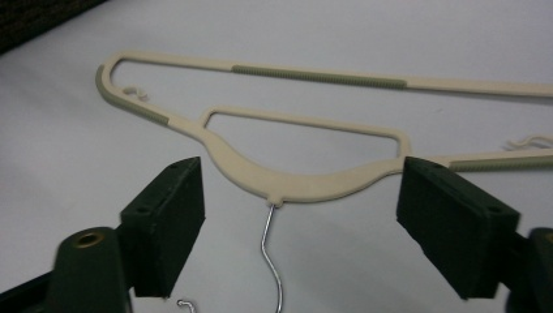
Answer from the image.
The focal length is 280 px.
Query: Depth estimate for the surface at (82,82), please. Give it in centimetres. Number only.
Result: 26.9
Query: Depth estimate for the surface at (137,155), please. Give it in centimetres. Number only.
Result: 20.8
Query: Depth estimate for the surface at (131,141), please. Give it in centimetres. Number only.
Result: 21.7
